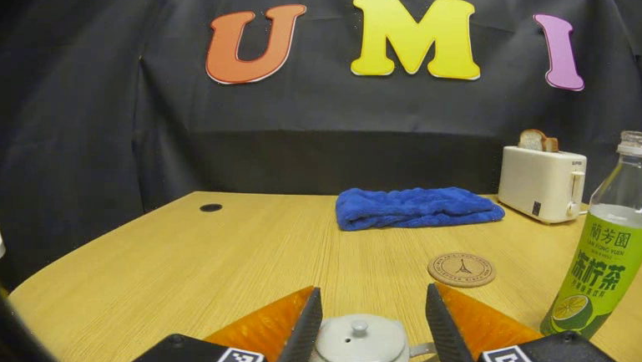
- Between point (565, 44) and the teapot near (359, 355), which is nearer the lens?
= teapot near (359, 355)
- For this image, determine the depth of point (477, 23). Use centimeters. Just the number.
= 50.9
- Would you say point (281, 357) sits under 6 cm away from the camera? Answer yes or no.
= No.
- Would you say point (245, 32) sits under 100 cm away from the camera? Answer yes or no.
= Yes.
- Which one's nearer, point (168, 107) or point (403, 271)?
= point (403, 271)
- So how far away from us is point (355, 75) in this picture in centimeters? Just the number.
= 61.0
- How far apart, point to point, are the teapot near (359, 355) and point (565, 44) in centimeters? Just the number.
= 92.5
